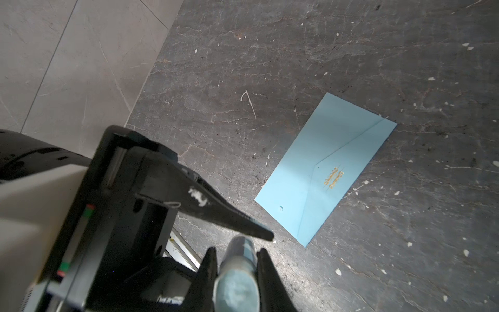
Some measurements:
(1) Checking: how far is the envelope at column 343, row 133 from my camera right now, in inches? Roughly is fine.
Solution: 11
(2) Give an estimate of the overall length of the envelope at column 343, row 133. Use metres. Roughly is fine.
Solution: 0.22
